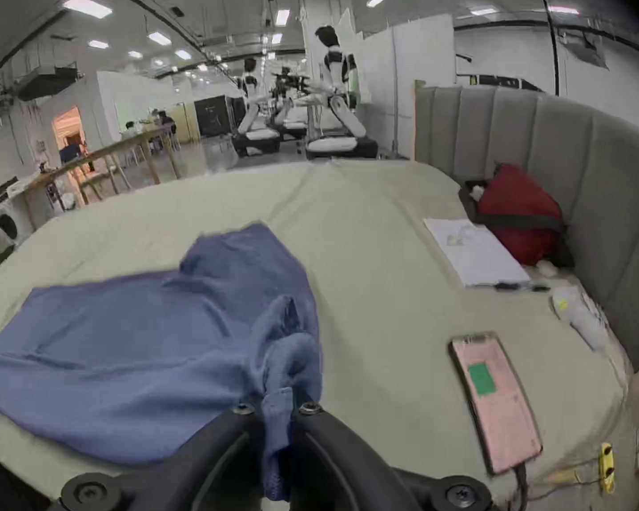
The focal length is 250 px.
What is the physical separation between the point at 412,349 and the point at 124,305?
41.6 centimetres

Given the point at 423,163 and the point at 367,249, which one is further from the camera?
the point at 423,163

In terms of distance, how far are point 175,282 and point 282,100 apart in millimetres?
5039

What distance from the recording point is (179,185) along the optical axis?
0.921 meters

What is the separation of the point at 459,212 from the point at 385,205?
0.189 meters

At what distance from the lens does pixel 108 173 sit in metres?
2.257

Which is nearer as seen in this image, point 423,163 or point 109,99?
point 423,163

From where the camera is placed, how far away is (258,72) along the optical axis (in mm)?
3077

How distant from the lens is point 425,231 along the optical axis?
1.606 feet

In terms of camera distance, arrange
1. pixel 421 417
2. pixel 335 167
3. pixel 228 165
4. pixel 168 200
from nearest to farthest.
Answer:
pixel 421 417 → pixel 168 200 → pixel 335 167 → pixel 228 165

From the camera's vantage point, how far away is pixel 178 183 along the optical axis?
96.4cm

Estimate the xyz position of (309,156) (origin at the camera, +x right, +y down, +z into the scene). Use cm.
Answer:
(-7.6, -102.5, 251.1)

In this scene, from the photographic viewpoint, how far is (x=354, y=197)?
652 millimetres

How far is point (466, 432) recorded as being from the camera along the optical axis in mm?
175

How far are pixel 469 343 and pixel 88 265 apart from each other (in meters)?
0.750

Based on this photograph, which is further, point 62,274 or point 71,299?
point 62,274

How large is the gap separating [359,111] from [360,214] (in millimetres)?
3942

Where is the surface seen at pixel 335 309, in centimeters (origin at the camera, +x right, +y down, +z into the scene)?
(2.2, 6.8, 31.6)

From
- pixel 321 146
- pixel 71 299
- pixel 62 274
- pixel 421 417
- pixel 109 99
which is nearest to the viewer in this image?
pixel 421 417

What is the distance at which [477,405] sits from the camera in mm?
192

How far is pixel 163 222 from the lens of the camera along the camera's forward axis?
592 mm

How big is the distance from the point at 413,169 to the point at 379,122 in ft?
9.791

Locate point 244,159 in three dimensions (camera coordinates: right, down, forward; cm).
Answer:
(-109.6, -150.2, 359.9)
